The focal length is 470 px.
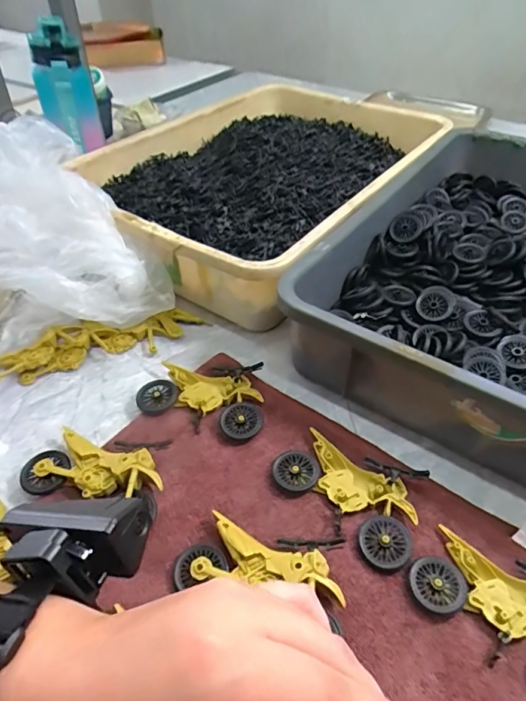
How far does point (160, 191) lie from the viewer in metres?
0.615

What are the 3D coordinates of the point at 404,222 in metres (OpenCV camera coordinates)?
(0.172, -0.155, 0.564)

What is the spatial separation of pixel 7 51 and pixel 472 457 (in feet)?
6.900

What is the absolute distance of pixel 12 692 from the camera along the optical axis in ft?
0.551

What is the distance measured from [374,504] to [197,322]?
274 mm

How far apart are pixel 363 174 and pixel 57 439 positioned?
0.530 metres

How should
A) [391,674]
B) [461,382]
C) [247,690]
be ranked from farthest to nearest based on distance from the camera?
1. [461,382]
2. [391,674]
3. [247,690]

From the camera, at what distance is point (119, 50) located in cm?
125.9

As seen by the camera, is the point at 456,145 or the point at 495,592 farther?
the point at 456,145

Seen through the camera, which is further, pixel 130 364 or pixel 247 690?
pixel 130 364

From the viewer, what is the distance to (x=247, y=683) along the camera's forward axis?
141 mm

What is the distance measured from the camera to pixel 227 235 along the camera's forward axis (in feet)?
1.932

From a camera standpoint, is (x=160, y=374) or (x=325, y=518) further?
(x=160, y=374)

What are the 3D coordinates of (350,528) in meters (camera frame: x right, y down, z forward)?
(0.065, 0.133, 0.348)

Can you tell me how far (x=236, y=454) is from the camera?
1.303ft

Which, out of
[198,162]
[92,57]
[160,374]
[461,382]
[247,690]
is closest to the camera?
[247,690]

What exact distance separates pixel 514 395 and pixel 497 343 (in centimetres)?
15.2

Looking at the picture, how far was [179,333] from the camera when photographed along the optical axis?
0.503 metres

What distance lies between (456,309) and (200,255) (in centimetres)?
27.4

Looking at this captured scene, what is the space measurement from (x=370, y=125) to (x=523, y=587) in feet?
2.370

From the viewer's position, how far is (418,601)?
31.3 centimetres

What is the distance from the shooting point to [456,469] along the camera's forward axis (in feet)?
1.282

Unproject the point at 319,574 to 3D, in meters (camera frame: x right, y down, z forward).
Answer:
(0.037, 0.149, 0.310)
